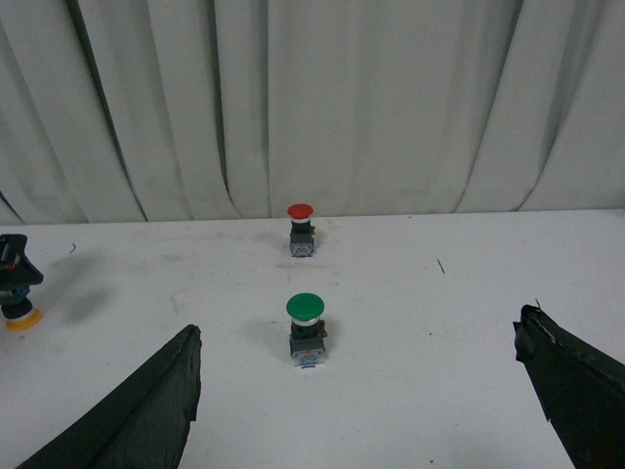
1. Suppose the gripper picks items starting from the bottom of the frame and working up. Which of the green button at (305, 307) or the red button at (300, 210) does it pick second?
the red button
2. Suppose a cable pulls the red button at (300, 210) and the green button at (305, 307) toward the lens at the same speed. Does the green button at (305, 307) arrive first?
yes
3. If the robot collected items in top-down order as shown in the photo, which of the red button at (300, 210) or the green button at (305, 307) would be collected later?
the green button
